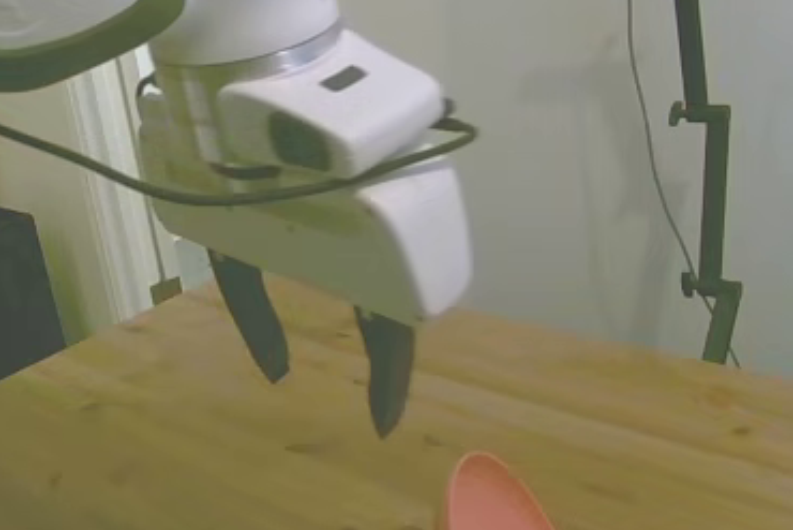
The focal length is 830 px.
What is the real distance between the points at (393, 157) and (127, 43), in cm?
11.7
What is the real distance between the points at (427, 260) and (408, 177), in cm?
3.8
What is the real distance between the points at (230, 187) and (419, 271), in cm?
12.2
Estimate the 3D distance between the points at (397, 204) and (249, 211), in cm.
10.5
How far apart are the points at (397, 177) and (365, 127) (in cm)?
2.8
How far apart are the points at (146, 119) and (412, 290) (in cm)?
18.0
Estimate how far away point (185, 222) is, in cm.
46.7
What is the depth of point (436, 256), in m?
0.363
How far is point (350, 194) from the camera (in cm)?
36.1
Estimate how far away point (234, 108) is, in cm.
35.3
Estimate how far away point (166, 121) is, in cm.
43.5
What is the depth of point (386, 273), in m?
0.372
